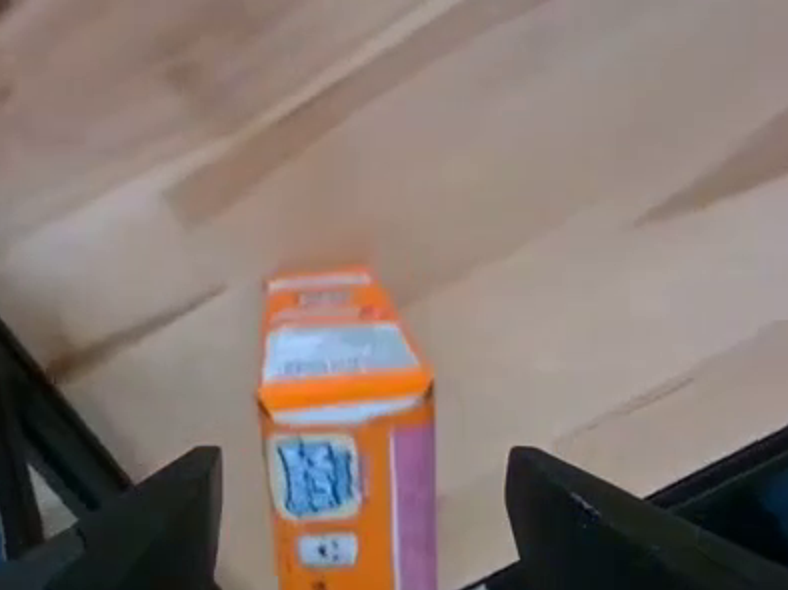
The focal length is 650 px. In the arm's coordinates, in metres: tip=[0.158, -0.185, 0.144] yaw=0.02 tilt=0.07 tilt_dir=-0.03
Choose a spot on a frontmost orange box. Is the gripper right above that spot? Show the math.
Frontmost orange box: pixel (347, 383)
Where the gripper would land: (343, 375)
Gap right in the picture ≈ 0.001 m
Gap up in the picture ≈ 0.000 m
Picture right, in the arm's axes = (cos(yaw), sin(yaw)) = (cos(0.02), sin(0.02)) = (1.000, 0.020)
Picture up, in the arm's axes = (-sin(yaw), cos(yaw)) = (-0.020, 1.000)
Move = gap right * picture right + gap up * picture up = 0.001 * (1.000, 0.020) + 0.000 * (-0.020, 1.000) = (0.001, 0.000) m
New position = tip + move = (0.158, -0.185) + (0.001, 0.000) = (0.159, -0.185) m
Distance to move = sqrt(0.001^2 + 0.000^2) = 0.001 m
Lined up (within 0.02 m)? 0.001 < 0.02, so yes
